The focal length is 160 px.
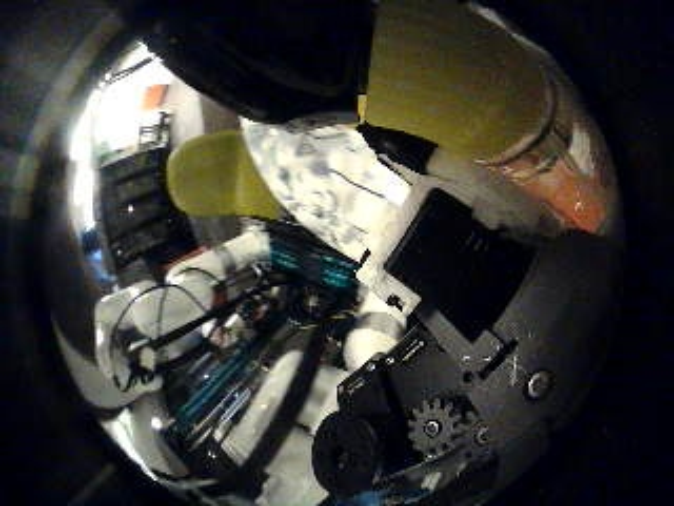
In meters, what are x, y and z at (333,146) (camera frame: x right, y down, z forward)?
(-0.002, -0.136, 0.190)

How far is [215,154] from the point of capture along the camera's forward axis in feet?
2.039

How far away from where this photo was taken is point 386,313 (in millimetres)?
272

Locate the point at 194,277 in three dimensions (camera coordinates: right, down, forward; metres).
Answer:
(-0.316, 0.063, 0.283)

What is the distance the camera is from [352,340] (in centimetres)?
24.3

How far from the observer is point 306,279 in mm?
511

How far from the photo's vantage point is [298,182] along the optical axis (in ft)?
1.016

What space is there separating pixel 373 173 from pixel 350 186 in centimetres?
3.2

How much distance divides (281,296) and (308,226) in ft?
1.387

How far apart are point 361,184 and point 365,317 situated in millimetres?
221

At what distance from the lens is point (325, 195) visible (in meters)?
0.296

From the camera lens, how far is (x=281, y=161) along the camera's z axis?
0.306 m

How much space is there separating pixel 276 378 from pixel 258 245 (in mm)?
426

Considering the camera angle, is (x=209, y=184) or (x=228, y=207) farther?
(x=228, y=207)

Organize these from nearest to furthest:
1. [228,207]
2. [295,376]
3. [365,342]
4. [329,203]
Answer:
[295,376]
[365,342]
[329,203]
[228,207]

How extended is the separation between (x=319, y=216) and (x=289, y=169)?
0.117m

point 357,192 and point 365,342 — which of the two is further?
point 365,342

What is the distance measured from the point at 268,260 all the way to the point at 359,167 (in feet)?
1.551

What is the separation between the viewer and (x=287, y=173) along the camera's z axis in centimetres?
31.2

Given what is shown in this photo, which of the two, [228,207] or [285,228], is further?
[228,207]

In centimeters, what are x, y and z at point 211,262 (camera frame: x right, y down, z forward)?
(-33.9, 3.6, 37.1)

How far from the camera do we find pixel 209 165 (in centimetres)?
62.4

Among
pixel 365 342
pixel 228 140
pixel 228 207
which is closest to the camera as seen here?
pixel 365 342
